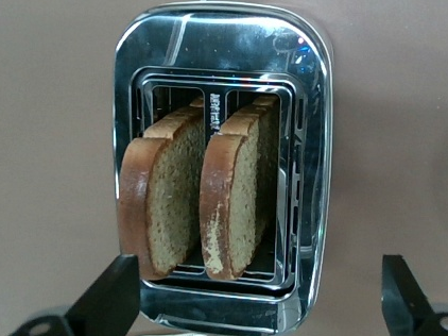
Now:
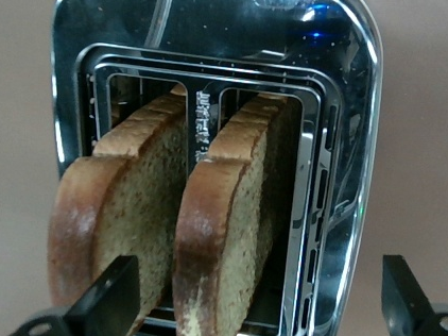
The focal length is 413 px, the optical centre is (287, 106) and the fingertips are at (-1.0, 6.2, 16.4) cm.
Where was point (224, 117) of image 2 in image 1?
[229, 113]
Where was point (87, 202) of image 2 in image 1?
[143, 163]
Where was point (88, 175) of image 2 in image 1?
[143, 147]
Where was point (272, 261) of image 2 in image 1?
[268, 236]
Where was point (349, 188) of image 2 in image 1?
[315, 154]
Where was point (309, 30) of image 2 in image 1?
[281, 49]
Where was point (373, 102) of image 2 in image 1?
[326, 94]
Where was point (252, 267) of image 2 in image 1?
[253, 225]
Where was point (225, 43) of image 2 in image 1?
[228, 60]
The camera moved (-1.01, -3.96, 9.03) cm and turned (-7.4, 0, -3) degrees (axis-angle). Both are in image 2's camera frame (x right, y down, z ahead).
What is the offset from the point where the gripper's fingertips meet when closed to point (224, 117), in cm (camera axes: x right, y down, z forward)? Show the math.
Same point in image 1: (229, 113)
Lens distortion: small
Corrected for the turn = (229, 113) rotated by (7.4, 0, 3) degrees = (230, 56)
Parallax in y = 56 - 117 = -61 px
Pixels from centre = 56 - 106 = -50 px
Depth = (focal length · move down - pixels from centre · move ahead) / parallax = (413 · (-3.96) - (-50) · 9.03) / (-61) = (-1635.48 - (-451.5)) / (-61) = -1183.98 / (-61) = 19.4 cm
Right of the camera = (x - centre x) · depth / focal length = (224 - 287) · 19.4 / 413 = -3.0 cm
Down from the camera = (y - centre y) · depth / focal length = (117 - 106) · 19.4 / 413 = 0.5 cm
From the fingertips = (right, down, depth) - fingertips = (-3.0, 0.5, 19.4) - (-1.0, 6.2, 16.4) = (-2.0, -5.7, 3.0) cm
Would closing now pinch that exact spot? no
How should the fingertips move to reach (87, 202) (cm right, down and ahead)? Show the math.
Same point in image 1: (143, 163)
Lens distortion: small
Corrected for the turn = (143, 163) rotated by (7.4, 0, 3) degrees = (143, 102)
Parallax in y = 102 - 202 = -100 px
Pixels from centre = 102 - 106 = -4 px
Depth = (focal length · move down - pixels from centre · move ahead) / parallax = (413 · (-3.96) - (-4) · 9.03) / (-100) = (-1635.48 - (-36.12)) / (-100) = -1599.36 / (-100) = 16.0 cm
Right of the camera = (x - centre x) · depth / focal length = (87 - 287) · 16.0 / 413 = -7.7 cm
Down from the camera = (y - centre y) · depth / focal length = (202 - 106) · 16.0 / 413 = 3.7 cm
From the fingertips = (right, down, depth) - fingertips = (-7.7, 3.7, 16.0) - (-1.0, 6.2, 16.4) = (-6.7, -2.5, -0.4) cm
Would closing now pinch that exact spot? no
